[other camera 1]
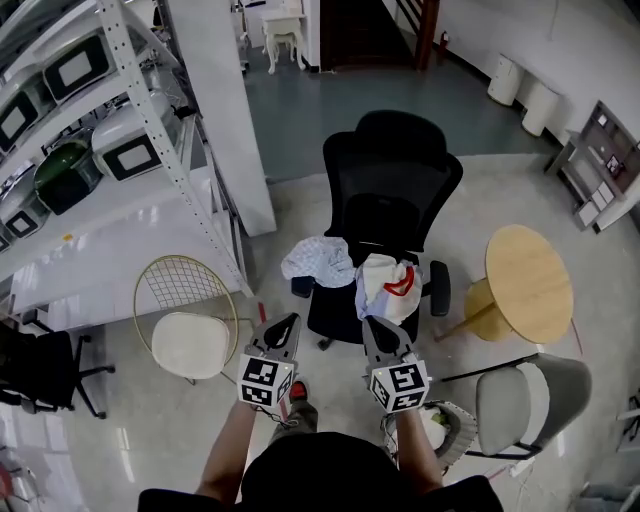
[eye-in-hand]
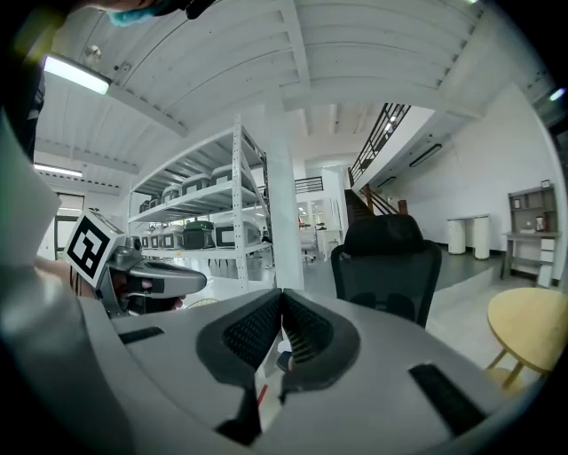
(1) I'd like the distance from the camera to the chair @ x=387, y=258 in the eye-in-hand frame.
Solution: 0.51 metres
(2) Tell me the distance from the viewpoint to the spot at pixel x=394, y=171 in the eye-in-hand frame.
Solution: 3.59 metres
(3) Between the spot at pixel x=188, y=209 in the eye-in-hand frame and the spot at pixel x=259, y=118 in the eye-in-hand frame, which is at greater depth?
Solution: The spot at pixel x=259, y=118 in the eye-in-hand frame
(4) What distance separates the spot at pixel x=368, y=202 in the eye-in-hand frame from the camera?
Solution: 4.46 metres
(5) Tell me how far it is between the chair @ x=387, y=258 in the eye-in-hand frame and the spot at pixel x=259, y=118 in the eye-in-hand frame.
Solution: 2.11 metres
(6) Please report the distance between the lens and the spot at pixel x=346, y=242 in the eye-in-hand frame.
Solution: 0.60 metres
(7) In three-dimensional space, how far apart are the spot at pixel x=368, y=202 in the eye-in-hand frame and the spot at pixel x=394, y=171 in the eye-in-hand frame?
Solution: 1.41 metres
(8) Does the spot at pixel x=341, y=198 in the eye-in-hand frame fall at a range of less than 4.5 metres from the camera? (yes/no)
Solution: Yes
